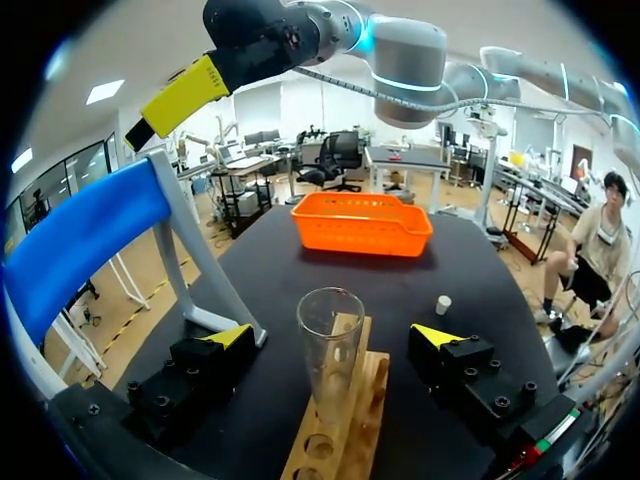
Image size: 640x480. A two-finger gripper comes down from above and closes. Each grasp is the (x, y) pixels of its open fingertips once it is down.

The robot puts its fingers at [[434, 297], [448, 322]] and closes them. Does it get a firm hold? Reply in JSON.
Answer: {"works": true}

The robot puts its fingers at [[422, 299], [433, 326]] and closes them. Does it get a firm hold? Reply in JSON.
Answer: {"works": false, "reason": "misses"}

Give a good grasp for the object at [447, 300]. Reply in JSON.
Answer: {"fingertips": [[429, 303], [452, 314]]}

